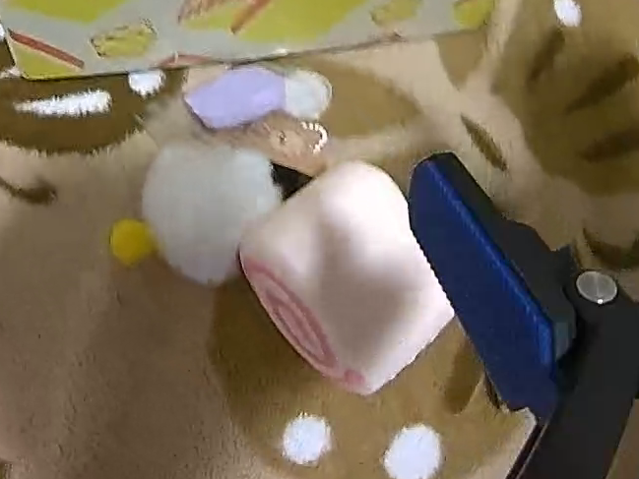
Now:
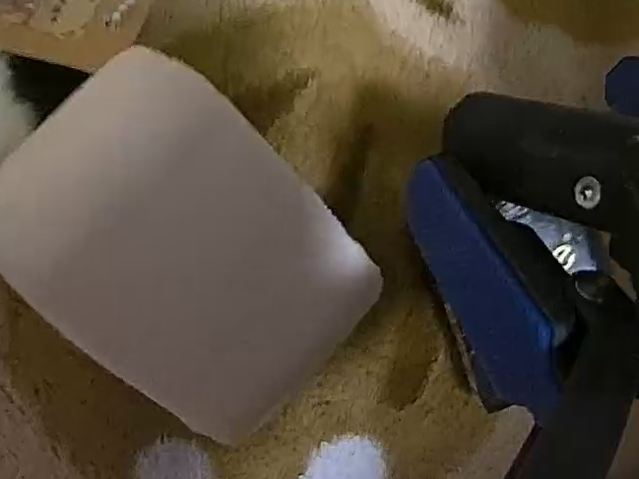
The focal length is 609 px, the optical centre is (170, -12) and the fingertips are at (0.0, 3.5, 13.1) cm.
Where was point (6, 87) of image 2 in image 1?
[270, 177]
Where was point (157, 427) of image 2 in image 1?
[302, 406]
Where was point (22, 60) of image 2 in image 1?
[273, 164]
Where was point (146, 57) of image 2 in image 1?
[363, 168]
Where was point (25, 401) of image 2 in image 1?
[218, 382]
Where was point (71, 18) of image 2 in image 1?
[291, 144]
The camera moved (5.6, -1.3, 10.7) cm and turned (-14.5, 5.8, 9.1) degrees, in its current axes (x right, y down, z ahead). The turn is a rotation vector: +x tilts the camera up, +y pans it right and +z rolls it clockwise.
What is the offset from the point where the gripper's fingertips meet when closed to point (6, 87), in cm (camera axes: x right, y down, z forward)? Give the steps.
In image 1: (270, 177)
Lens distortion: small
With the camera's turn undone = (270, 177) rotated by (14.5, -5.8, -9.1) degrees = (220, 4)
Disparity in x = 220 - 6 = 214 px
Pixels from centre = 220 - 170 = 50 px
Depth = (focal length * move right - pixels from centre * move ahead) / disparity = (609 * 5.6 - 50 * 10.7) / 214 = (3410.4 - 535) / 214 = 2875.4 / 214 = 13.4 cm
Right of the camera ~ -3.8 cm
Down from the camera ~ 2.3 cm
From the fingertips = (right, down, depth) - fingertips = (-3.8, 2.3, 13.4) - (0.0, 3.5, 13.1) = (-3.8, -1.2, 0.3) cm
Between the fingers? maybe
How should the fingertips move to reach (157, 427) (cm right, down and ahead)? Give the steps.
In image 1: (302, 406)
Lens distortion: significant, but it mostly cancels in the depth
With the camera's turn undone = (302, 406) rotated by (14.5, -5.8, -9.1) degrees = (271, 187)
Disparity in y = 187 - 427 = -240 px
Pixels from centre = 187 - (-12) = 199 px
Depth = (focal length * move down - pixels from centre * move ahead) / disparity = (609 * (-1.3) - 199 * 10.7) / (-240) = (-791.7 - 2129.3) / (-240) = -2921 / (-240) = 12.2 cm
Right of the camera ~ -0.3 cm
Down from the camera ~ 10.9 cm
From the fingertips = (right, down, depth) - fingertips = (-0.3, 10.9, 12.2) - (0.0, 3.5, 13.1) = (-0.3, 7.4, -0.9) cm
Between the fingers? no
